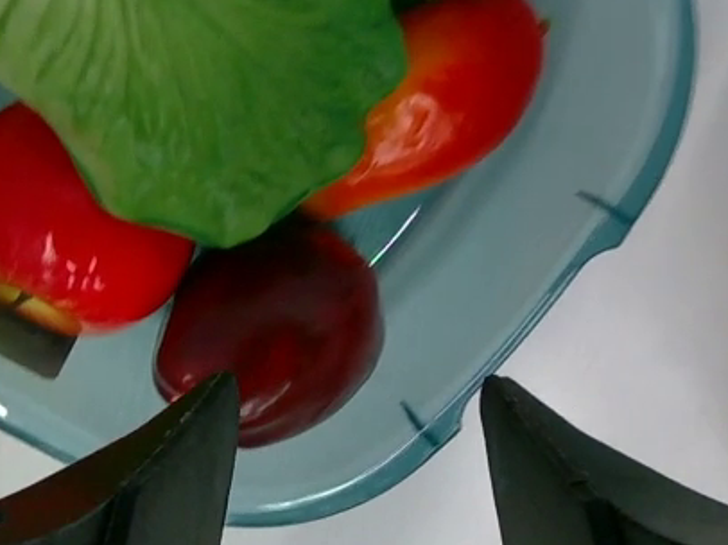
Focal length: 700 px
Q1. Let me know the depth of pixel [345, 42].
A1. 0.202 metres

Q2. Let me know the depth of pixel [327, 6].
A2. 0.196 metres

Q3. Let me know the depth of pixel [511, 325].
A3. 0.237 metres

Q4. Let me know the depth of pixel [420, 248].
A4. 0.309 metres

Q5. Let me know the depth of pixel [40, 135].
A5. 0.203 metres

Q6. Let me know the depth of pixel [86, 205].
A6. 0.204 metres

